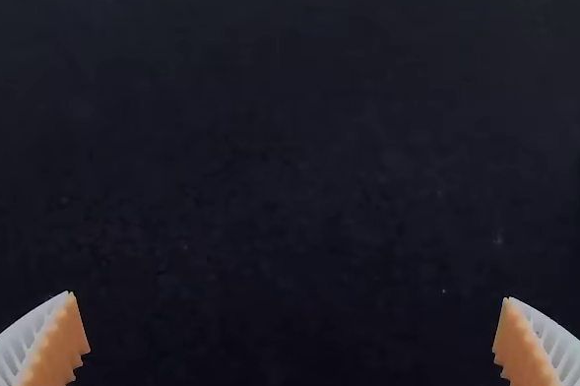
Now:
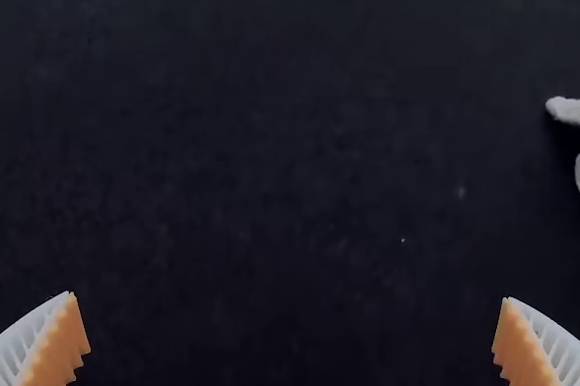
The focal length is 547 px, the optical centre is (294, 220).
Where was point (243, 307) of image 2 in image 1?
[291, 358]
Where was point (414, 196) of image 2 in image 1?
[455, 246]
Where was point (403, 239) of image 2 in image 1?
[443, 290]
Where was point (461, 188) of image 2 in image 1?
[499, 238]
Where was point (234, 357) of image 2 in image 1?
out of view
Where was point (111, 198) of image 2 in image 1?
[158, 245]
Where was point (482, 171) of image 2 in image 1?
[519, 220]
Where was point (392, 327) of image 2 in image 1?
[432, 376]
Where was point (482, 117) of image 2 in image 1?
[519, 164]
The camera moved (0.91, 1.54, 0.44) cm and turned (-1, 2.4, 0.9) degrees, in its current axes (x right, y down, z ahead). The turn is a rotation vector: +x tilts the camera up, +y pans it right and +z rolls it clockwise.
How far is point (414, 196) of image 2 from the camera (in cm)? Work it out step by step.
In image 1: (455, 246)
Lens distortion: too large to triangulate
Depth ≈ 20.8 cm
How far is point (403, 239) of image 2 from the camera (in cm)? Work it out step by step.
In image 1: (443, 290)
Lens distortion: too large to triangulate
Depth ≈ 19.8 cm
